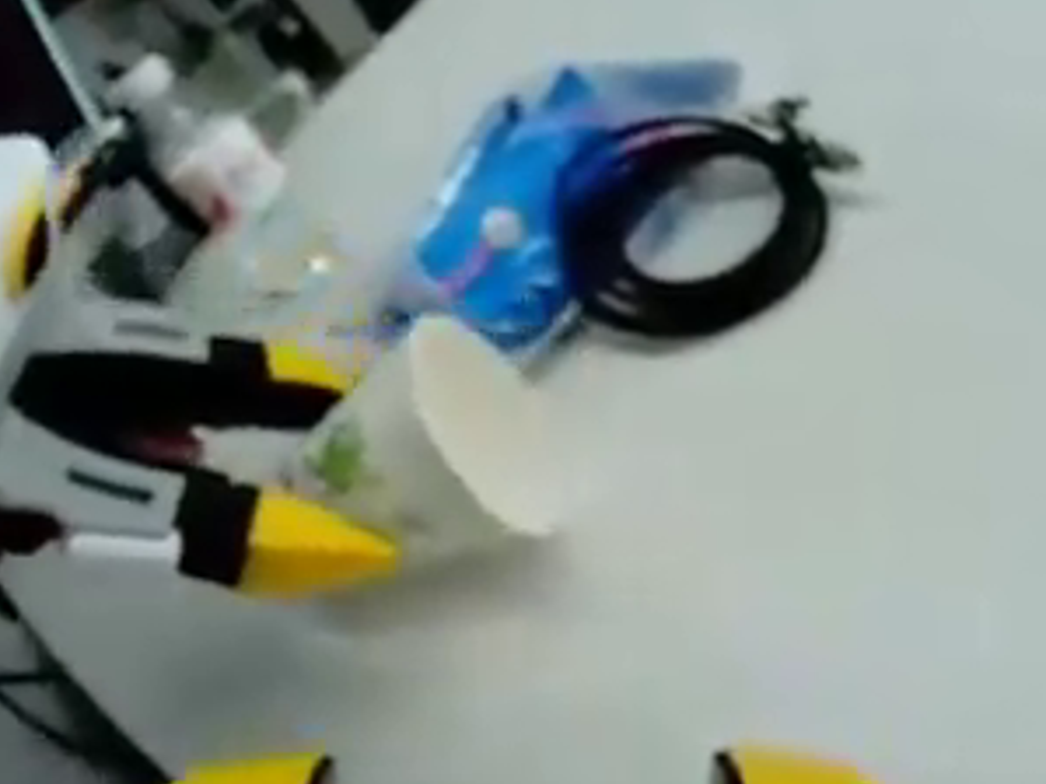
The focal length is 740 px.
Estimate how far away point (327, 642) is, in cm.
25.9
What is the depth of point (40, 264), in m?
0.166
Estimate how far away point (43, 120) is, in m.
0.562
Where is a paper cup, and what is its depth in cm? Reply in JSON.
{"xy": [439, 453], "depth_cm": 19.8}
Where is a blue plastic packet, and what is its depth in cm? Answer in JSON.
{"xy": [484, 267], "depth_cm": 30.2}
